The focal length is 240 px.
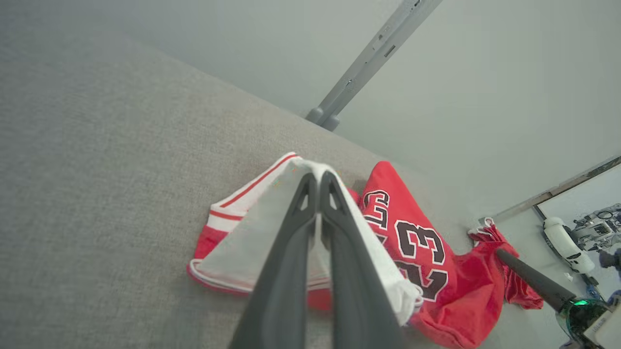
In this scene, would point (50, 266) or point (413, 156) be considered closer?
point (50, 266)

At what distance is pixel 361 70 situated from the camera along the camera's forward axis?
0.656 metres

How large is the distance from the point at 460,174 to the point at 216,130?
106.3 centimetres

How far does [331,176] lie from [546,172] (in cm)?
138.6

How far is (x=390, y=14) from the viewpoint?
1.814 ft

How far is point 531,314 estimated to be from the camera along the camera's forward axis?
48.1cm

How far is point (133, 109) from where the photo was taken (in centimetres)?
21.7

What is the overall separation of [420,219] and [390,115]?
21.69 inches

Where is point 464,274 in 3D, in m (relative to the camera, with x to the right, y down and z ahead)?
(0.206, 0.144, 0.311)

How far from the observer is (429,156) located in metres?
0.928

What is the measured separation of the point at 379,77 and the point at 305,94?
0.220 m

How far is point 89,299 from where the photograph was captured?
13.1 centimetres

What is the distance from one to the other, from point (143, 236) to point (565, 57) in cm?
103.7

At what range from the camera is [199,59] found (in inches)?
23.42

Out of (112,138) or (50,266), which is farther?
(112,138)

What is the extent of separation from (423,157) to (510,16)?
0.508 m

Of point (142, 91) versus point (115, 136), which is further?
point (142, 91)

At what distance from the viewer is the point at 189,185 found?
0.204 metres

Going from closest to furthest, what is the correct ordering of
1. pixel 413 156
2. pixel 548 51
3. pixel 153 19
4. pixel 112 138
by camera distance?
pixel 112 138 → pixel 153 19 → pixel 548 51 → pixel 413 156

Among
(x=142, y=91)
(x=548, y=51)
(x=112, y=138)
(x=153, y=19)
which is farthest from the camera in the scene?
(x=548, y=51)

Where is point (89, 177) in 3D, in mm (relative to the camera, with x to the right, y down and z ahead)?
(-159, 7, 164)

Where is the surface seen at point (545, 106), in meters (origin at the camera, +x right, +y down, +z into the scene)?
(0.791, -0.205, 0.760)

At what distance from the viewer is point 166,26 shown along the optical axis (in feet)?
1.736
